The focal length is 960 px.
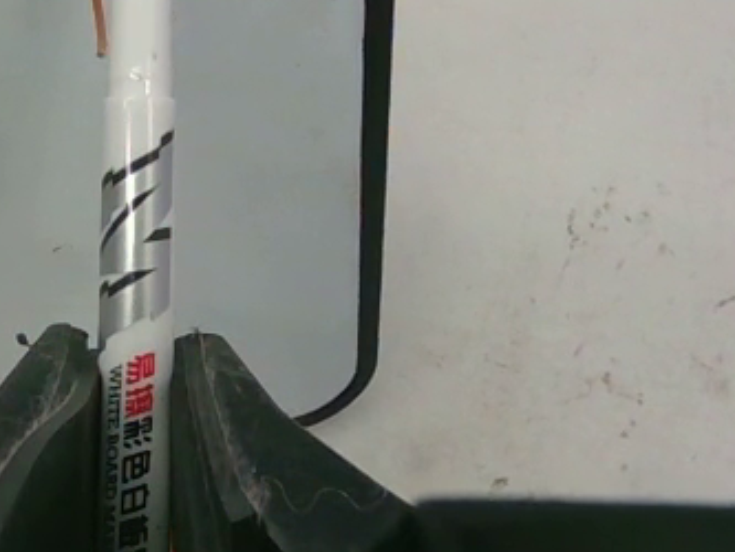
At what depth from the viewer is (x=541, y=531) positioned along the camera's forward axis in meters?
0.034

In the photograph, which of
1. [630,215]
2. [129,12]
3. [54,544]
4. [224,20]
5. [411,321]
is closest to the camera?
[54,544]

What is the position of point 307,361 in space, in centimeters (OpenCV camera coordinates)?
(-1.6, 2.2, 24.9)

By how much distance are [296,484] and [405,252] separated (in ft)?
0.760

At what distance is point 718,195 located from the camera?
0.344m

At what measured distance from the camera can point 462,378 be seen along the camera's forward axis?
1.006 ft

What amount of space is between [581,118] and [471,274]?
0.070 meters

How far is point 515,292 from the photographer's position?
0.319 m

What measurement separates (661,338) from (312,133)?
0.172 m

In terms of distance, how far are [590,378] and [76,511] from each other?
0.239 meters

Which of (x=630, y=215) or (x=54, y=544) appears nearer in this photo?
(x=54, y=544)

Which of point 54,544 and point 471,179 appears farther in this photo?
point 471,179

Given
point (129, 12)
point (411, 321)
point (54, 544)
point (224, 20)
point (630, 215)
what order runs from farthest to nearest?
1. point (630, 215)
2. point (411, 321)
3. point (224, 20)
4. point (129, 12)
5. point (54, 544)

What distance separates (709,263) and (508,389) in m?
0.080

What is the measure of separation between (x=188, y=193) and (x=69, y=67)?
4.0 cm

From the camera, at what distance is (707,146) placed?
1.144 ft

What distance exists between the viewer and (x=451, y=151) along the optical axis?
329 mm

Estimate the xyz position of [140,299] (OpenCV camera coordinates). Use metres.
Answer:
(-0.030, 0.003, 0.123)

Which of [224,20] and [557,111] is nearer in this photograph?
[224,20]

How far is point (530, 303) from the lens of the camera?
31.9 centimetres

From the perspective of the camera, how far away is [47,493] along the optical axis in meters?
0.080

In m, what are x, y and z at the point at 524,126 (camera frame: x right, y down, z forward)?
(0.050, -0.050, 0.337)

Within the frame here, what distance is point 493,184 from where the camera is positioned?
0.328 meters
